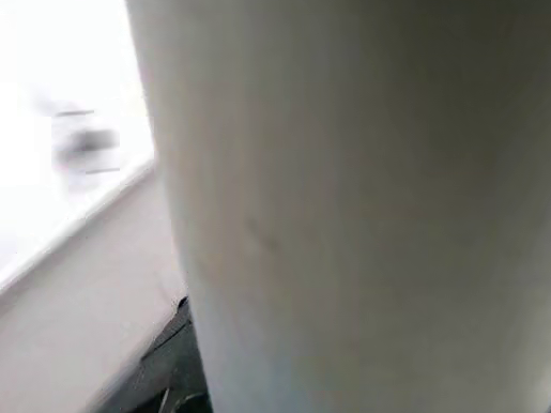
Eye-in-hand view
distance camera the surface at (233,336)
Roughly is fine. Write numbers in words.
Sixty-four millimetres.
distance camera the surface at (516,247)
Roughly is fine. Write numbers in words.
Fifty-two millimetres.
distance camera the surface at (208,31)
Roughly is fine. Write numbers in words.
Fifty-two millimetres.
